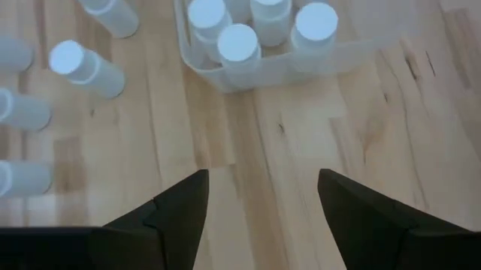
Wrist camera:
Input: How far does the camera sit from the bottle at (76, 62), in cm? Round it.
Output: 23cm
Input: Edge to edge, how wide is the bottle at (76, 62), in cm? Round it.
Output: 4cm
